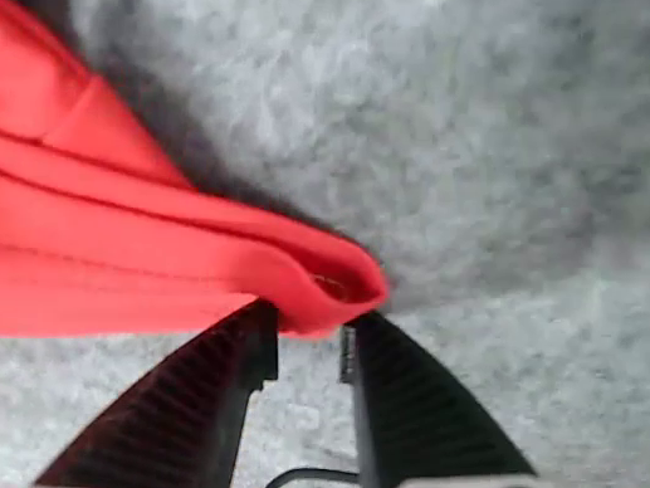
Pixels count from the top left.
<question>Let me know the depth of the surface at column 260, row 350. Measure in millimeters. Tell me briefly.</question>
<answer>119 millimetres, roughly.</answer>
<question>What distance separates the surface at column 254, row 38 from the camera? Measure in millimeters. Answer in a sentence.</question>
<answer>It's roughly 80 millimetres from the lens.</answer>
<question>The surface at column 615, row 448 — depth? Measure in millimeters. Tell me briefly.</question>
<answer>Close to 161 millimetres.</answer>
<question>Where along the depth axis is the surface at column 370, row 140, counting from the camera? Measure in millimeters. Tell me briefly.</question>
<answer>Somewhere near 91 millimetres.</answer>
